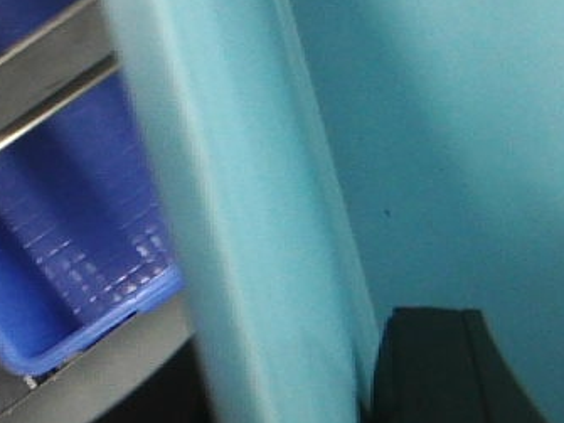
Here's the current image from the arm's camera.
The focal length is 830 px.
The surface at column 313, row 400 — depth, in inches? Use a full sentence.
The photo places the surface at column 313, row 400 at a depth of 3.1 in.
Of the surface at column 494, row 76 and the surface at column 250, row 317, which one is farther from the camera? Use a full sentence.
Of the surface at column 250, row 317 and the surface at column 494, row 76, the one sitting further away is the surface at column 494, row 76.
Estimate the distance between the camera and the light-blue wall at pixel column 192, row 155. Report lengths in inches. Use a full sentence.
The estimated depth of the light-blue wall at pixel column 192, row 155 from the camera is 3.0 in.
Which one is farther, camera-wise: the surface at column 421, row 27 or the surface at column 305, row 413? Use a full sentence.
Of the surface at column 421, row 27 and the surface at column 305, row 413, the camera is farther from the surface at column 421, row 27.
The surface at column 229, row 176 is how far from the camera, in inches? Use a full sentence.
The distance between the lens and the surface at column 229, row 176 is 3.2 in.
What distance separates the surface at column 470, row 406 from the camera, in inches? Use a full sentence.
The photo places the surface at column 470, row 406 at a depth of 3.5 in.
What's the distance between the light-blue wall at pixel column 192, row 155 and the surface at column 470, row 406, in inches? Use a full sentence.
The segment joining the light-blue wall at pixel column 192, row 155 and the surface at column 470, row 406 has a length of 1.6 in.
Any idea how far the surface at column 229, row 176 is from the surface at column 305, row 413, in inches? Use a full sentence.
The surface at column 229, row 176 and the surface at column 305, row 413 sit about 0.9 in from each other.
